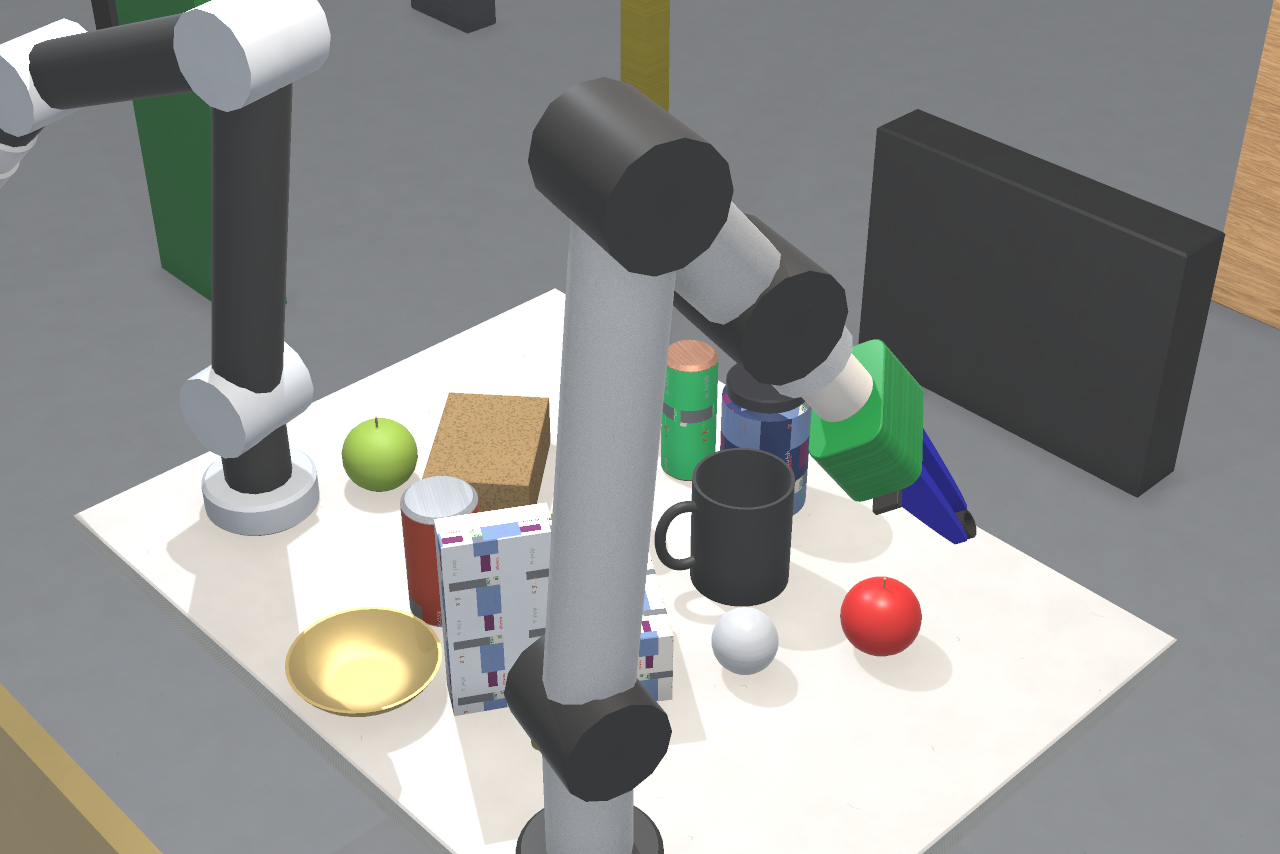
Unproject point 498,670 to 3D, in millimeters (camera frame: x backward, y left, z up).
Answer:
(-1458, 115, -198)

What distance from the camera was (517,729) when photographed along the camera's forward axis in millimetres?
1464

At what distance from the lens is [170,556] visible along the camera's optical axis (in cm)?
164.4

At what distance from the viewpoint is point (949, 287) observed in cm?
282.9

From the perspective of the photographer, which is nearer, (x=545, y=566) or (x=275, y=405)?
(x=545, y=566)

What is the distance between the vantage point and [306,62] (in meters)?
1.40

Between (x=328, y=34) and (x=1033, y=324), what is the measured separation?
1578 millimetres

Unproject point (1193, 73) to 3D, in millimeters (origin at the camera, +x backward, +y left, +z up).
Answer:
(-3990, -1233, 787)

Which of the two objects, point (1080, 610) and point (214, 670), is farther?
point (214, 670)

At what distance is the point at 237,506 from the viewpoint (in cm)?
165.0

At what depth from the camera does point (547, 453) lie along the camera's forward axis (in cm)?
177.0

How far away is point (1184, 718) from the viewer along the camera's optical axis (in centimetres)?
233.9

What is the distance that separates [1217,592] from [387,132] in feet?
6.53

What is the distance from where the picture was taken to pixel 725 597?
5.203ft

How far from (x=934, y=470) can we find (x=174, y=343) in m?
2.04

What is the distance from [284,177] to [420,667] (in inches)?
16.64

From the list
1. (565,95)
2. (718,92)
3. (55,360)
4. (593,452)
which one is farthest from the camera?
(718,92)
